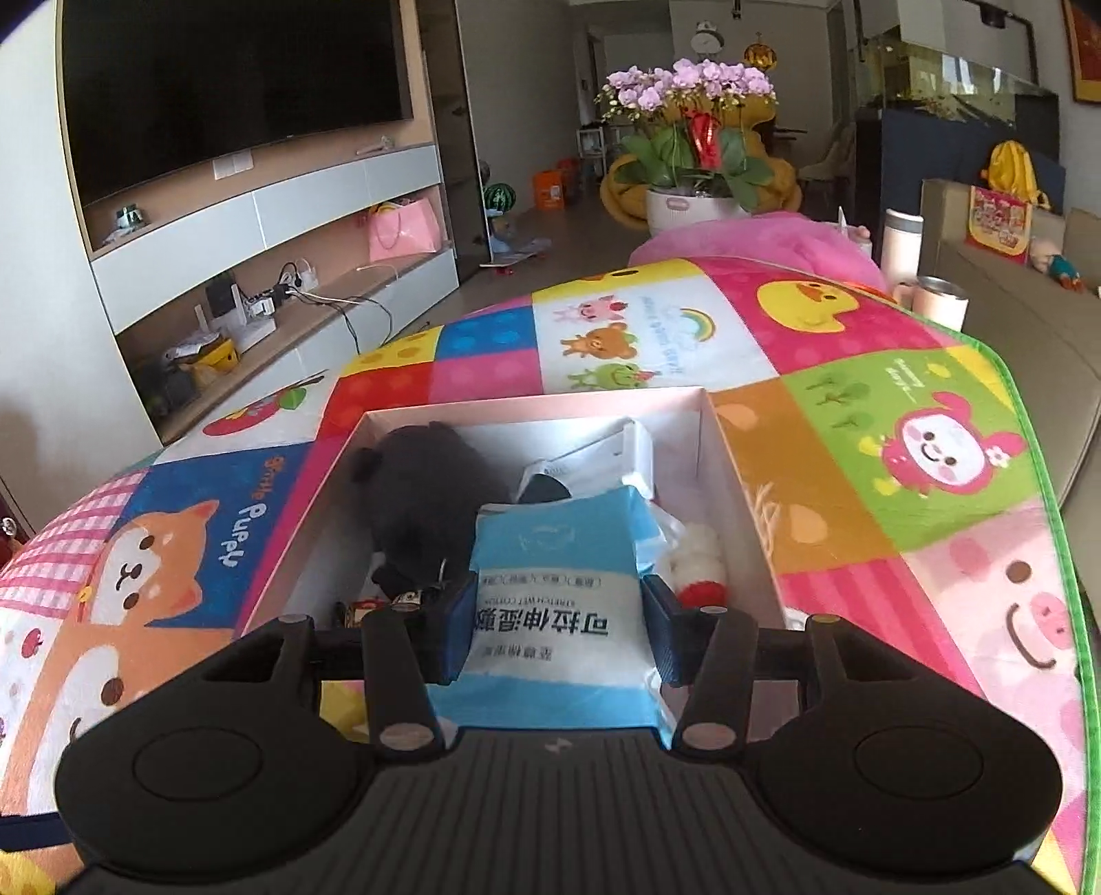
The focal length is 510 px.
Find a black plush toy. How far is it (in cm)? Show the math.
Position in the image: (426, 482)
Endpoints: (367, 518), (508, 490)
Size in pixels = sqrt((508 - 367)**2 + (518 - 490)**2) = 144 px
Actual size ~ 6.9 cm
Depth = focal length * actual size / size in pixels = 510 * 6.9 / 144 = 24.4 cm
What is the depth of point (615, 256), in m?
2.527
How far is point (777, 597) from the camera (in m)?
0.151
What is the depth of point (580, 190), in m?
4.309
